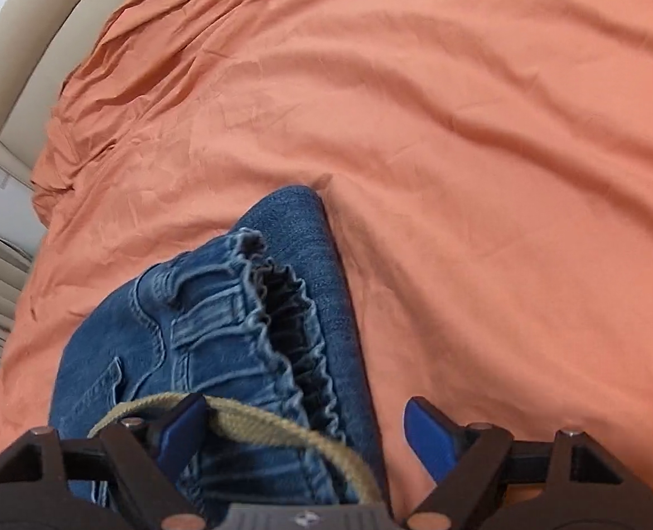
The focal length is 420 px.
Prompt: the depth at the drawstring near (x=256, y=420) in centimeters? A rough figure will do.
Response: About 12 cm.

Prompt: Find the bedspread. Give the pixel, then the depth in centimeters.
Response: (x=480, y=151), 17 cm

